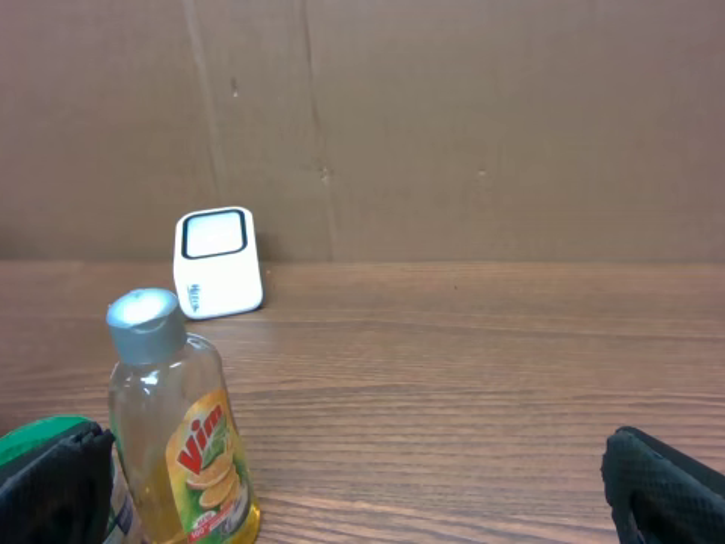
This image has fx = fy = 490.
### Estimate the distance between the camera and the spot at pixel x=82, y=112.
26 inches

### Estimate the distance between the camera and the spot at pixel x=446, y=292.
22 inches

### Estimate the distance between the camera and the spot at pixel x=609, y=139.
21 inches

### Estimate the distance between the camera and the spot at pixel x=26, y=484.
3 inches

